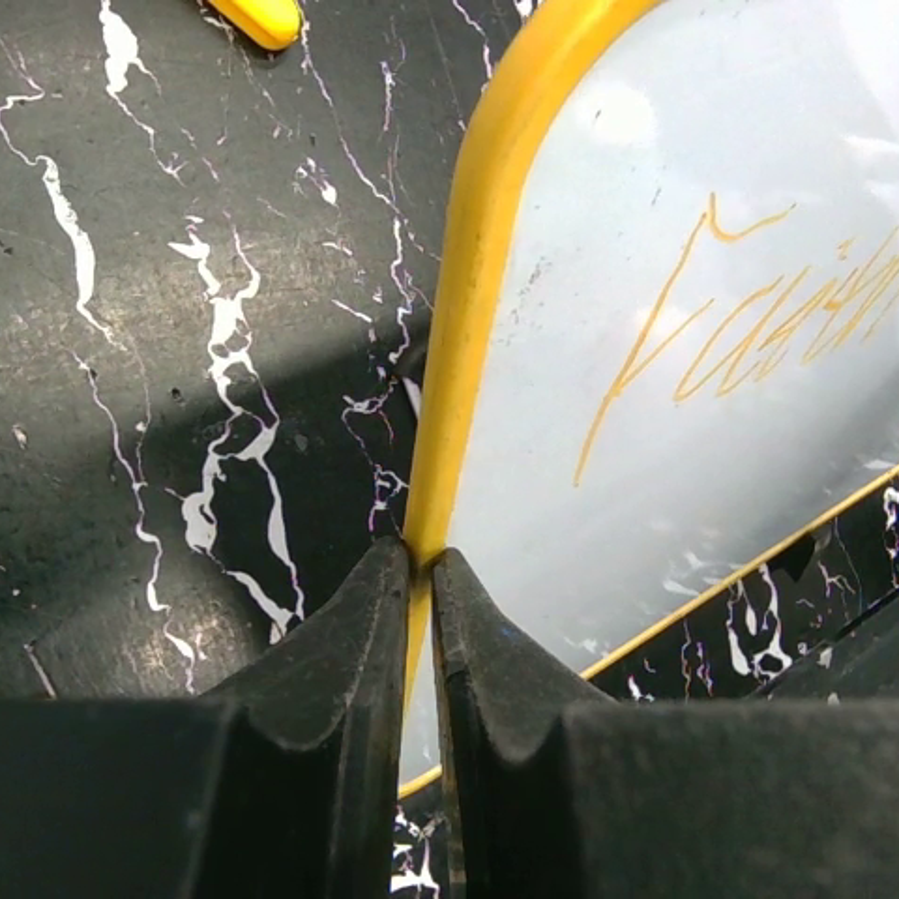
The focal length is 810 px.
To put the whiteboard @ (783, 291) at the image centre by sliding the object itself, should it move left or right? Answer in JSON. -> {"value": "left"}
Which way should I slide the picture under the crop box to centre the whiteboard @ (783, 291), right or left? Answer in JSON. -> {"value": "left"}
